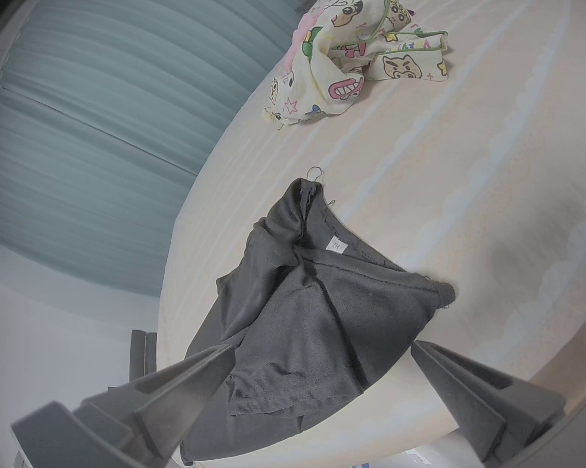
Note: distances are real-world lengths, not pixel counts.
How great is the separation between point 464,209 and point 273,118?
368mm

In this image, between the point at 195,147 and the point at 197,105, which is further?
the point at 195,147

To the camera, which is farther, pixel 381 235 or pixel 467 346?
pixel 381 235

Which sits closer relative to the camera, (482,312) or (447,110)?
(482,312)

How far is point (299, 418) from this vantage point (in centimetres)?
11.2

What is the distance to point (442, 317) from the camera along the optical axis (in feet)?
0.27

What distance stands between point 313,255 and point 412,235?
80mm

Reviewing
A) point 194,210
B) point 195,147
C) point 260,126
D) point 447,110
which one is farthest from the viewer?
point 195,147

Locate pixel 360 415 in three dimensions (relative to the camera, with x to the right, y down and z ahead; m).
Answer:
(0.042, 0.122, 0.092)

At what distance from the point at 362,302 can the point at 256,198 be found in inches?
10.26

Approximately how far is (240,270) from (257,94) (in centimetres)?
94.8

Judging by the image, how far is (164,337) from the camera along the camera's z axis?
58.9 cm

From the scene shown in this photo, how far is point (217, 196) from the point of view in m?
0.55

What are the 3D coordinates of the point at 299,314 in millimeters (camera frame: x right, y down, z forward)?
(4, 63, 145)

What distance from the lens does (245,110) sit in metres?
0.89

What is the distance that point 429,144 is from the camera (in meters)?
0.13

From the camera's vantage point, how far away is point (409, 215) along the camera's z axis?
122mm

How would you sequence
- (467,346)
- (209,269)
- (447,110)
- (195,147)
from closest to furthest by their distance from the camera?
1. (467,346)
2. (447,110)
3. (209,269)
4. (195,147)

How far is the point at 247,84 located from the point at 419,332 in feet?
5.60

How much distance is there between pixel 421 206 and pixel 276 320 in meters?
0.15

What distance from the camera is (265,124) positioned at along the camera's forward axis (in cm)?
47.2

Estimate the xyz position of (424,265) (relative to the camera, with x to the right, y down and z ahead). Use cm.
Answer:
(8.1, 1.9, 10.2)

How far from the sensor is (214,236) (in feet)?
1.42
